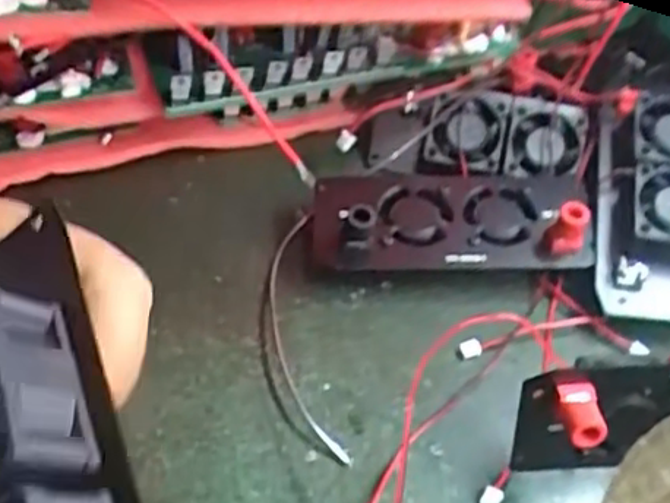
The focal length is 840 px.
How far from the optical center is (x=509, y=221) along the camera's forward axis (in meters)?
0.445

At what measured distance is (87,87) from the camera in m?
0.457

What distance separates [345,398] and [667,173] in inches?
8.09

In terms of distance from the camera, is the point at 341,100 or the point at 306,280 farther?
the point at 341,100

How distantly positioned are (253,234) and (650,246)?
0.201 metres

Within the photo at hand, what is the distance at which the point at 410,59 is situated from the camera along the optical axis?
51.3cm

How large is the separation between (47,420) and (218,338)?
24.5 cm

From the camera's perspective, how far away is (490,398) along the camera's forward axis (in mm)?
386

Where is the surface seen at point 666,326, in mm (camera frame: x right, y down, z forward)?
(167, 38, 424)

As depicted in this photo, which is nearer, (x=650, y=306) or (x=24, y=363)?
(x=24, y=363)

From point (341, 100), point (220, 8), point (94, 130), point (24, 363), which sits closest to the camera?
point (24, 363)

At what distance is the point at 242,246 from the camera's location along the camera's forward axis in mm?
440

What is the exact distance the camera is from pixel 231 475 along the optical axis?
348 millimetres

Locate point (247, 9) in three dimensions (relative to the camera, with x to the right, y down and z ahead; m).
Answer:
(-0.044, -0.123, 0.430)

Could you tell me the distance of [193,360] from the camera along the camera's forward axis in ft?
1.273

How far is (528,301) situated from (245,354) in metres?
0.149

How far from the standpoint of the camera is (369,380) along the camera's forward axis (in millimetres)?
391

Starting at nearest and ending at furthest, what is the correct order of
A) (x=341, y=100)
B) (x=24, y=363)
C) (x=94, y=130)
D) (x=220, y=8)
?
(x=24, y=363) → (x=220, y=8) → (x=94, y=130) → (x=341, y=100)

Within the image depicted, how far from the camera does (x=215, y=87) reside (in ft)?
1.587

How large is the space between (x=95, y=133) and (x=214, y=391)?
0.190 metres

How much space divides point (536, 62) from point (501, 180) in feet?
0.341

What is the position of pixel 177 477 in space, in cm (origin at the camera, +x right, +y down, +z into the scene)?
(-6.5, 9.3, 34.7)

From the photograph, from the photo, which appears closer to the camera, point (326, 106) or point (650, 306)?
point (650, 306)
